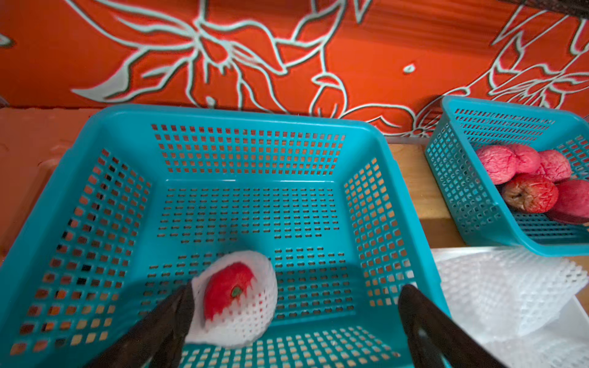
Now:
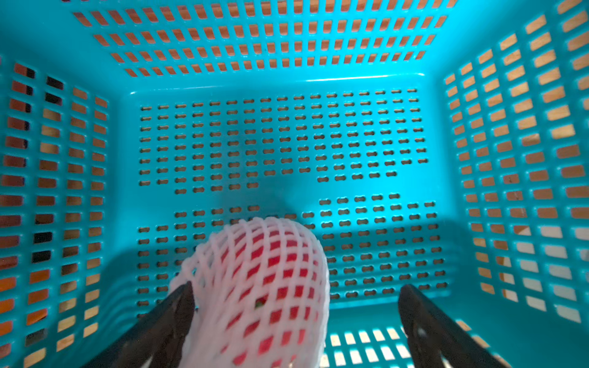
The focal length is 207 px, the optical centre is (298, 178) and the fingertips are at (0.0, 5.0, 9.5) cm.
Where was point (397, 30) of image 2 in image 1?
[317, 156]
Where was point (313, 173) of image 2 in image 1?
[271, 233]
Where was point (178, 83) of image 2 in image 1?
[196, 177]
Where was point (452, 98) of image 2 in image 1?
[347, 194]
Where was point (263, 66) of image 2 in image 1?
[247, 171]
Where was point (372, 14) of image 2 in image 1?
[304, 147]
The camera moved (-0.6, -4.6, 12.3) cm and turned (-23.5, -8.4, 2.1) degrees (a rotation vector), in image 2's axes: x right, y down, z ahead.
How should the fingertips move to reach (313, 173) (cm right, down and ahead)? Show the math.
Match in image 1: (271, 233)
Lens distortion: small, but non-square pixels can throw off triangulation
Depth by eye ≈ 17.9 cm
Right of the camera = (x − centre x) × depth / focal length = (313 − 298) × 17.9 / 207 = 1.3 cm
Down from the camera = (y − centre y) × depth / focal length = (173 − 178) × 17.9 / 207 = -0.4 cm
Offset = (right, down, depth) − fingertips = (1.3, -0.4, 17.9) − (0.0, 5.0, 9.5) = (1.3, -5.4, 8.4) cm
Between the fingers? no
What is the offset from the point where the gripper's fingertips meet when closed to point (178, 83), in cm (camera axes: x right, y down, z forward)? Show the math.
Match in image 1: (196, 177)
Lens distortion: small
With the camera's turn undone = (196, 177) rotated by (23.5, 8.4, -2.1) degrees = (223, 93)
Shift in x = 223 − 178 = 45 px
Pixels from centre = 223 − 298 = -75 px
Depth = (focal length × move right − pixels from centre × move ahead) / shift = (207 × (-0.6) − (-75) × 12.3) / 45 = (-124.2 − (-922.5)) / 45 = 798.3 / 45 = 17.7 cm
Right of the camera ≈ -10.3 cm
Down from the camera ≈ -7.6 cm
Offset = (right, down, depth) − fingertips = (-10.3, -7.6, 17.7) − (0.0, 5.0, 9.5) = (-10.3, -12.6, 8.2) cm
Between the fingers? no
